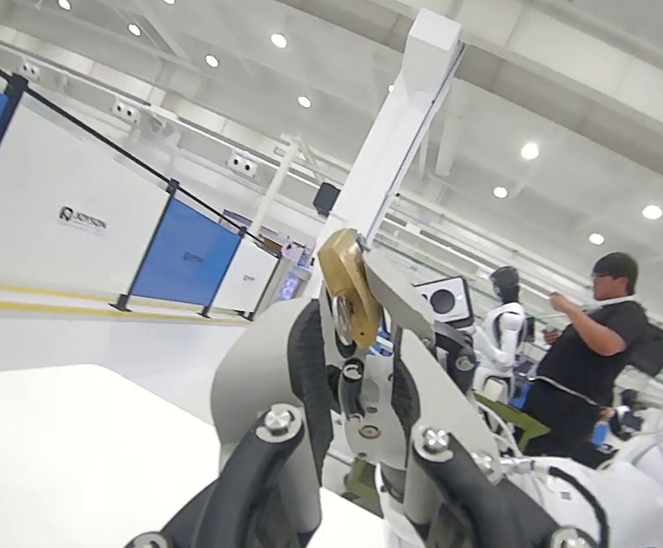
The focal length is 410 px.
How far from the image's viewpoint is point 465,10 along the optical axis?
12.139 feet

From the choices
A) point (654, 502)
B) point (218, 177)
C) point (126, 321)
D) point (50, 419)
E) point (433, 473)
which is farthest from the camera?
point (218, 177)

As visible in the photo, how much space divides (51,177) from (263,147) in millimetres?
4278

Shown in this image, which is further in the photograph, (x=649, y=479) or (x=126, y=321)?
(x=126, y=321)

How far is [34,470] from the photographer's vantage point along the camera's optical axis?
0.388 metres

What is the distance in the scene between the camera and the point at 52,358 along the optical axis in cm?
205.3

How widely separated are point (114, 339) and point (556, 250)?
581.4cm

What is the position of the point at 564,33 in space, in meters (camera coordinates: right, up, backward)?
(2.007, 2.095, -3.538)

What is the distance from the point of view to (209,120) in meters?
6.628

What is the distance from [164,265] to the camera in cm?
382.9

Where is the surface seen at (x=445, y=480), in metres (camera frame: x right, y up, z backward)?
(0.023, -0.042, -0.074)

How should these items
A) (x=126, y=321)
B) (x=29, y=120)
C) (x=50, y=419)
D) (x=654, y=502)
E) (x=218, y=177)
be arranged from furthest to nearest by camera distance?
1. (x=218, y=177)
2. (x=126, y=321)
3. (x=29, y=120)
4. (x=50, y=419)
5. (x=654, y=502)

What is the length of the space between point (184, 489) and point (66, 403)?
20.6cm

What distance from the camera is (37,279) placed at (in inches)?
107.88

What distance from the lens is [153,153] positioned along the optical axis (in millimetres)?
6677

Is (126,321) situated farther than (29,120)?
Yes

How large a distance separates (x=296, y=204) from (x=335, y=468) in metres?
4.748

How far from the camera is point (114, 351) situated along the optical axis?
2.511 meters

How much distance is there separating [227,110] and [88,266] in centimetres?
424.0

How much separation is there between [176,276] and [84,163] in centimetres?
149.1

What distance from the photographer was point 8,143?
225.9 centimetres

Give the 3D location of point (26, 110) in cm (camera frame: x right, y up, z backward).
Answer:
(-155.4, 82.8, -227.7)

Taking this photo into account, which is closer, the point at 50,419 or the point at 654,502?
the point at 654,502
